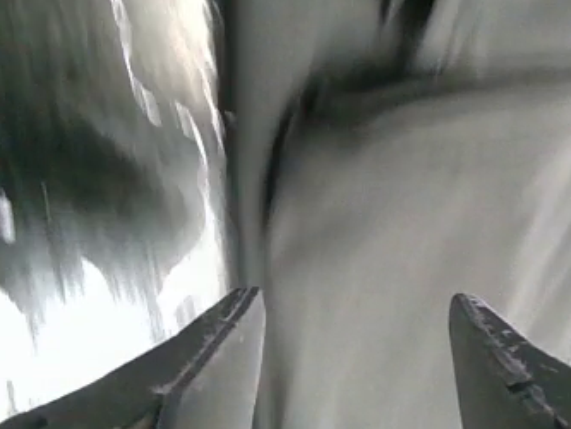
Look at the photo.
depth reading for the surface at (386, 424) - 253 millimeters
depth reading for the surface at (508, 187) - 223 millimeters
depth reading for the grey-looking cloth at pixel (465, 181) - 206 millimeters
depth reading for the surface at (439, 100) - 178 millimeters
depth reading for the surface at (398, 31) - 158 millimeters
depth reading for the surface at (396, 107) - 169 millimeters
